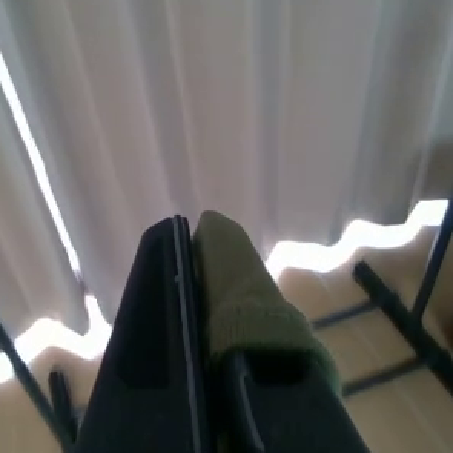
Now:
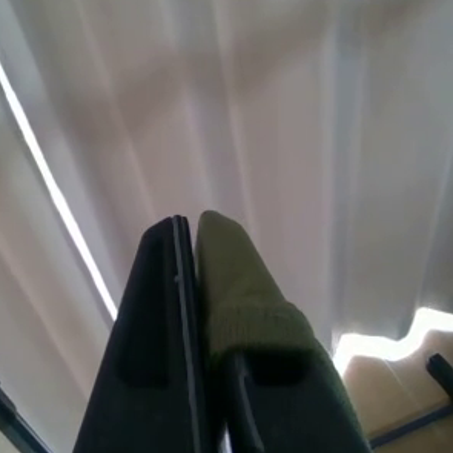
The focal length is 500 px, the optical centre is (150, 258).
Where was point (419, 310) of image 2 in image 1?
[352, 222]
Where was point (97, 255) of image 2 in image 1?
[22, 86]
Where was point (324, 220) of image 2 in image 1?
[251, 84]
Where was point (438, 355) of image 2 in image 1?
[364, 263]
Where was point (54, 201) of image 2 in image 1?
out of view
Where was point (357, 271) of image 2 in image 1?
[287, 160]
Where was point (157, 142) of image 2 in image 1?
out of view
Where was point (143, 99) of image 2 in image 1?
out of view
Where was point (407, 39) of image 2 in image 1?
out of view
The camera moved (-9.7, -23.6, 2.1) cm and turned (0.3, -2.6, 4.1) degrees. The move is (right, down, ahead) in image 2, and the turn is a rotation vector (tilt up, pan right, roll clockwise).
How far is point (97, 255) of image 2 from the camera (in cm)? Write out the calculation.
Match in image 1: (22, 86)
Lens distortion: small
With the camera's turn undone = (22, 86) rotated by (-0.3, 2.6, -4.1) degrees = (34, 99)
Disparity in y = 99 - 255 = -156 px
Pixels from centre = 99 - 258 = -159 px
Depth = (focal length * move down - pixels from centre * move ahead) / disparity = (500 * (-23.6) - (-159) * 2.1) / (-156) = (-11800 - (-333.9)) / (-156) = -11466.1 / (-156) = 73.5 cm
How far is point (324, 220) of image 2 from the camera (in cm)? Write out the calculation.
Match in image 1: (251, 84)
Lens distortion: small
With the camera's turn undone = (251, 84) rotated by (-0.3, 2.6, -4.1) degrees = (262, 78)
Disparity in y = 78 - 220 = -142 px
Pixels from centre = 78 - 258 = -180 px
Depth = (focal length * move down - pixels from centre * move ahead) / disparity = (500 * (-23.6) - (-180) * 2.1) / (-142) = (-11800 - (-378)) / (-142) = -11422 / (-142) = 80.4 cm
